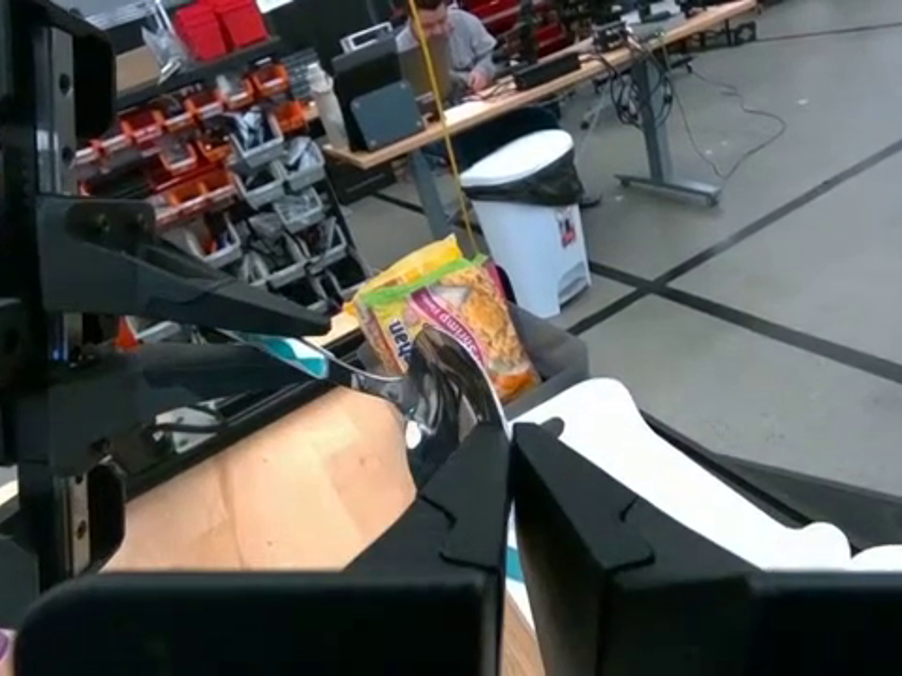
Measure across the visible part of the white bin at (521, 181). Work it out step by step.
Real span: about 61.4 cm
Edges: (509, 144), (573, 295)
Apparent span = sqrt((573 - 509)^2 + (295 - 144)^2) = 164 px
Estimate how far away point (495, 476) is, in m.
0.080
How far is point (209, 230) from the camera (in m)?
2.139
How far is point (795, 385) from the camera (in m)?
1.653
